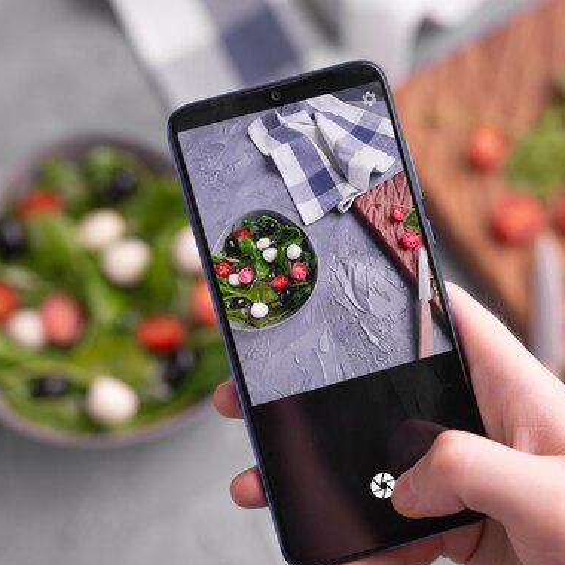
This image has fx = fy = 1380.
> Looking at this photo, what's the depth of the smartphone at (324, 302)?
510 millimetres
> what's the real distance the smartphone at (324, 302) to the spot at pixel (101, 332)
223 millimetres
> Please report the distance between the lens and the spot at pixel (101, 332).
707 millimetres
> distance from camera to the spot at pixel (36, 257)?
720 millimetres
